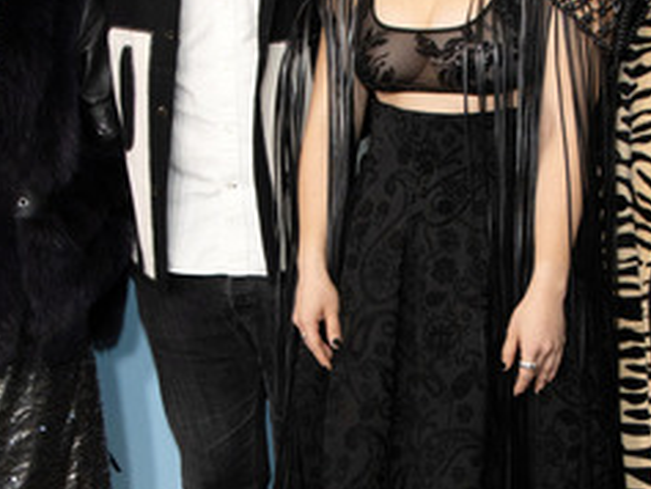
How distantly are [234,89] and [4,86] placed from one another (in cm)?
39

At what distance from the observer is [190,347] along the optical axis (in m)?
2.40

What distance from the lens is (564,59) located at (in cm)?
194

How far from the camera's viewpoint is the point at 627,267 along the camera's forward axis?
84.6 inches

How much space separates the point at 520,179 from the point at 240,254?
1.89 ft

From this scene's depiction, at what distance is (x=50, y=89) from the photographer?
7.20 ft

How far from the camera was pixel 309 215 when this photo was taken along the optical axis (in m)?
2.12

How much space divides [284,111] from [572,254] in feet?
1.73

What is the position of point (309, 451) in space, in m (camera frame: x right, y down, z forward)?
(-0.03, 0.34, 2.17)

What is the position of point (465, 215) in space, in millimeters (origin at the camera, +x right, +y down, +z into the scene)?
(212, -45, 1993)

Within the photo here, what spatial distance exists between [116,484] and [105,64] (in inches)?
40.6

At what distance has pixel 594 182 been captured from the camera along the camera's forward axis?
2.00m

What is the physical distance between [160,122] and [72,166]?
168 millimetres

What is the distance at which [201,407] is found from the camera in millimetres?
2422

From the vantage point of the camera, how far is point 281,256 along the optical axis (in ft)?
7.29

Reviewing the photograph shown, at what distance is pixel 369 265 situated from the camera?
203cm

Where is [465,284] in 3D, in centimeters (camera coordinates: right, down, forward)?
(21, 6, 200)

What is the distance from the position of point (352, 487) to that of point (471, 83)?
25.5 inches
